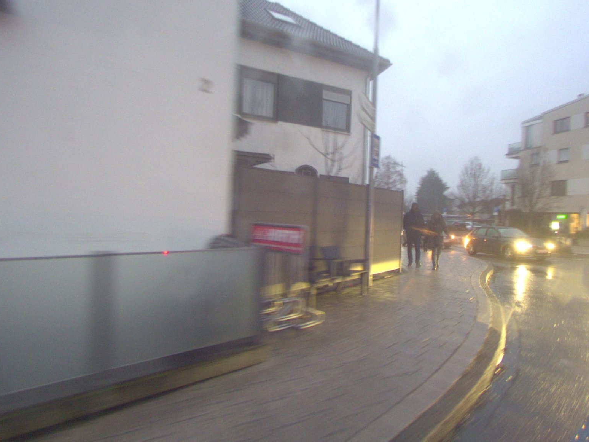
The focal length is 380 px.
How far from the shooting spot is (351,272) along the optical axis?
7.35 metres

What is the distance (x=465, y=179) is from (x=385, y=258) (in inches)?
1396

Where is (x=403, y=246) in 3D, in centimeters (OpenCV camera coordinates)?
(273, 60, 936)

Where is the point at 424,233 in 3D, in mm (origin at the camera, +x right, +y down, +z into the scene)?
(3587, 344, 10342)

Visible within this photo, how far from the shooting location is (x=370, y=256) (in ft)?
24.2

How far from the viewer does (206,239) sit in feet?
16.3

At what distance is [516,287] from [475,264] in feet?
11.1

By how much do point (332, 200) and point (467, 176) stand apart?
127 feet

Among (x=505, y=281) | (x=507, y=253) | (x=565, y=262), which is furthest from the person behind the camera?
(x=507, y=253)

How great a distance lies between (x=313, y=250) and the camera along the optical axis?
6.58 metres

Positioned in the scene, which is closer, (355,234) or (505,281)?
(355,234)

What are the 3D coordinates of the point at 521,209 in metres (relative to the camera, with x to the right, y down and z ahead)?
(21.99, -1.05, 35.91)

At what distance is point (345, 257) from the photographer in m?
7.32

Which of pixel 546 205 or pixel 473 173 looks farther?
pixel 473 173

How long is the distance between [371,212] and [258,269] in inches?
114

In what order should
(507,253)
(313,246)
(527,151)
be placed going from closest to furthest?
(313,246)
(507,253)
(527,151)

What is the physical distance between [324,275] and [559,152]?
135 feet

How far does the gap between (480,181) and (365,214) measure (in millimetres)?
38965

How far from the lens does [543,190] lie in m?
33.4

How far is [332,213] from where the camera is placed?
6.97m

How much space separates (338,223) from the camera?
23.3 ft

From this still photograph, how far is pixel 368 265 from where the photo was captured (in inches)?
292
